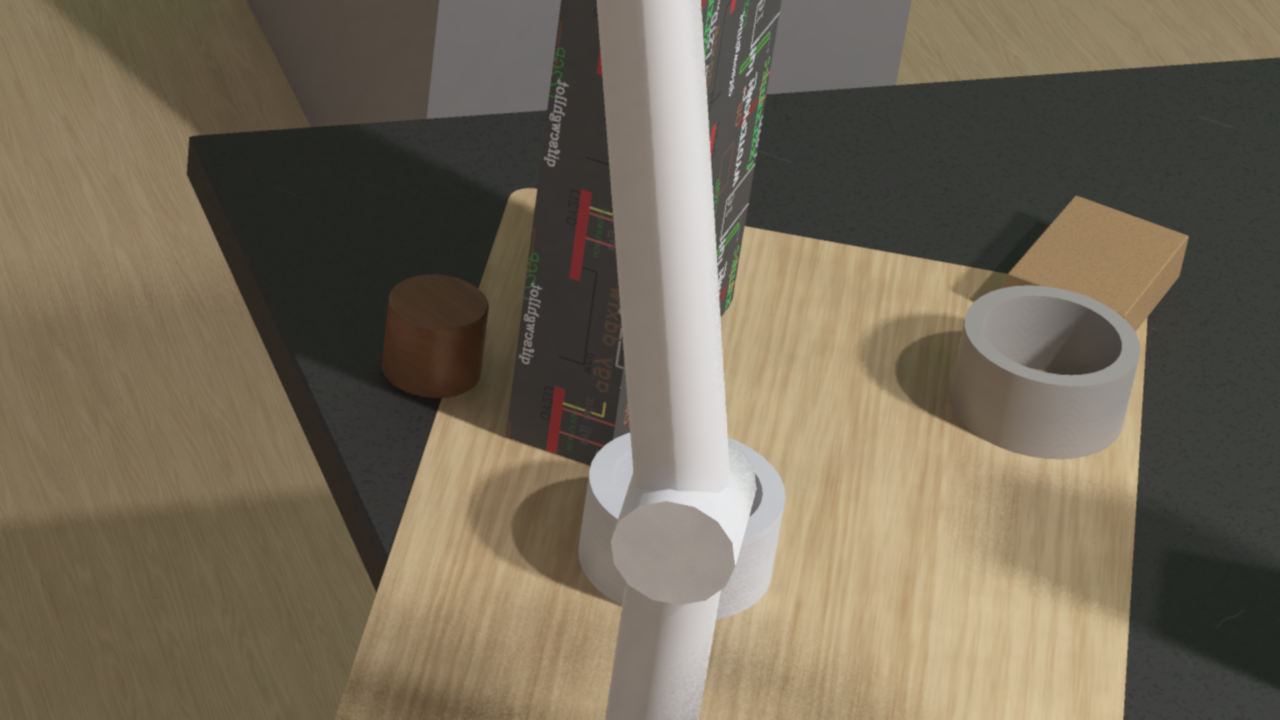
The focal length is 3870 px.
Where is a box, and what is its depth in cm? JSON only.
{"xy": [1104, 259], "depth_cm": 219.1}
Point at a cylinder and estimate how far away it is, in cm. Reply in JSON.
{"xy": [435, 336], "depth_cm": 202.4}
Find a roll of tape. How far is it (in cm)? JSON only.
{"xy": [1039, 398], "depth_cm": 205.0}
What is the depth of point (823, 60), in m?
3.286
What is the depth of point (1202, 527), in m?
2.037
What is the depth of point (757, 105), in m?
2.073
